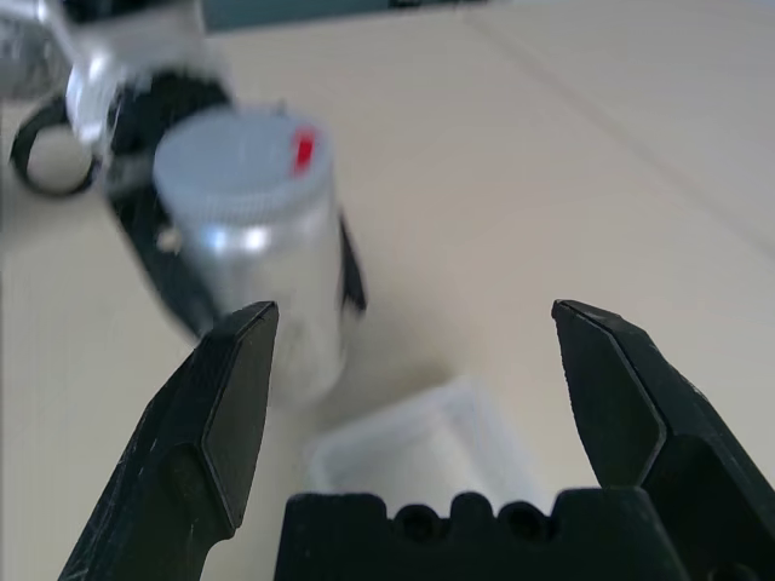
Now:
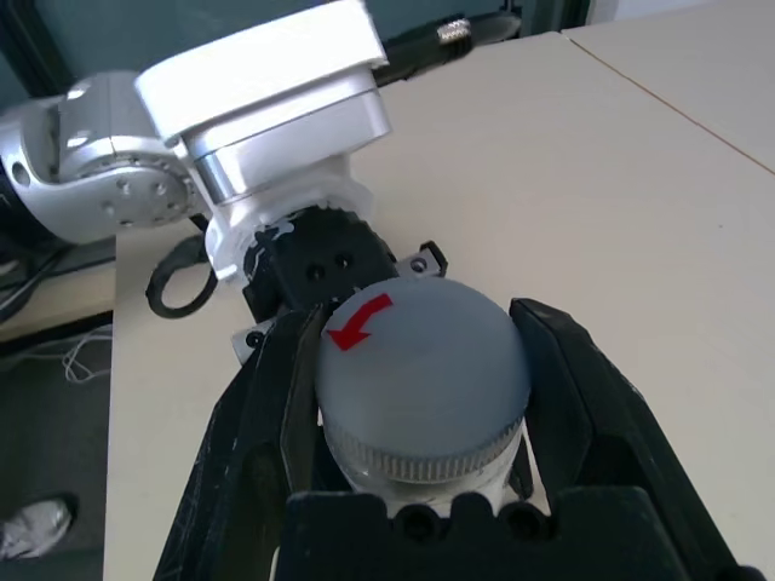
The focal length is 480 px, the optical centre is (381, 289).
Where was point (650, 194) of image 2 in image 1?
[523, 143]
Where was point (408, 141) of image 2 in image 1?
[305, 91]
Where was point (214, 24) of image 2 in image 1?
out of view
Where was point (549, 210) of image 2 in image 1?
[433, 154]
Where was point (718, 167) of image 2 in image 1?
[580, 123]
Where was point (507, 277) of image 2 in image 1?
[393, 210]
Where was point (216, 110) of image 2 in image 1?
out of view
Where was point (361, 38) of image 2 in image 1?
out of view
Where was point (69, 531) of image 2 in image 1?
out of view
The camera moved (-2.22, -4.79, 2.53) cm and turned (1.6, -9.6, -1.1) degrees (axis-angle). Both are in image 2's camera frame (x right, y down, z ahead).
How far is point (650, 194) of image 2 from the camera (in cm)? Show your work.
Match in image 1: (523, 143)
Lens distortion: small
With the camera's turn undone = (523, 143) rotated by (-1.6, 9.6, 1.1) degrees = (617, 152)
Parallax in y = 152 − 194 = -42 px
Pixels from centre = 152 − 289 = -137 px
Depth = (focal length × move down − pixels from centre × move ahead) / parallax = (480 × (-4.79) − (-137) × 2.53) / (-42) = (-2299.2 − (-346.61)) / (-42) = -1952.59 / (-42) = 46.5 cm
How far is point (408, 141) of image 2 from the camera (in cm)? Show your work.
Match in image 1: (305, 91)
Lens distortion: small
With the camera's turn undone = (305, 91) rotated by (-1.6, 9.6, 1.1) degrees = (390, 108)
Parallax in y = 108 − 141 = -33 px
Pixels from centre = 108 − 289 = -181 px
Depth = (focal length × move down − pixels from centre × move ahead) / parallax = (480 × (-4.79) − (-181) × 2.53) / (-33) = (-2299.2 − (-457.93)) / (-33) = -1841.27 / (-33) = 55.8 cm
